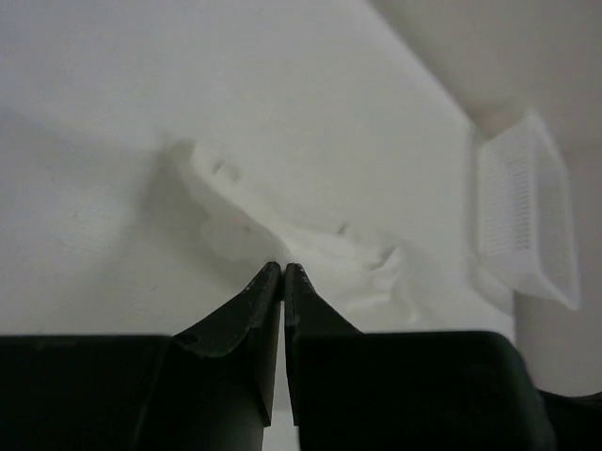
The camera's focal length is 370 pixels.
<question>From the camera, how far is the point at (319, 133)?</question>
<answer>about 42.3 cm</answer>
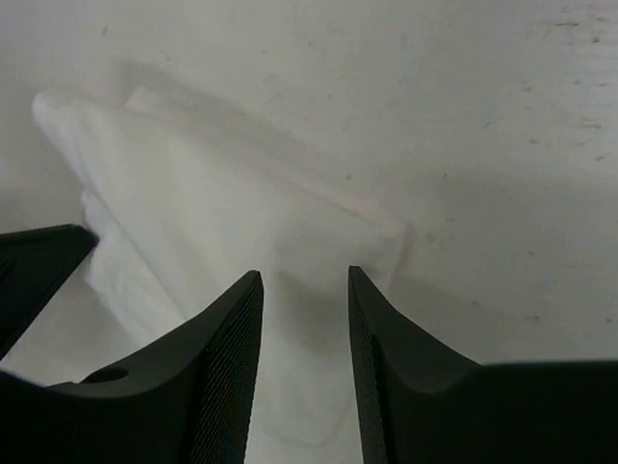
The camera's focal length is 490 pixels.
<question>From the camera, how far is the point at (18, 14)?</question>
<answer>about 30.2 cm</answer>
